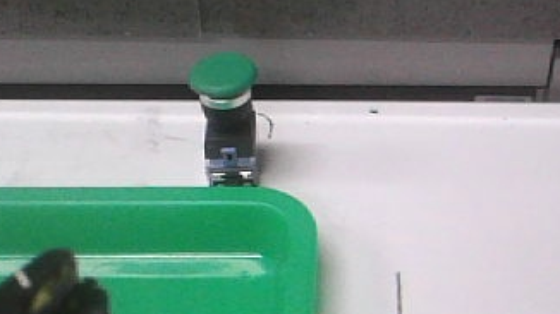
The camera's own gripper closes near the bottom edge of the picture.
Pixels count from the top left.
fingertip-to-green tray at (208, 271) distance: 349 mm.
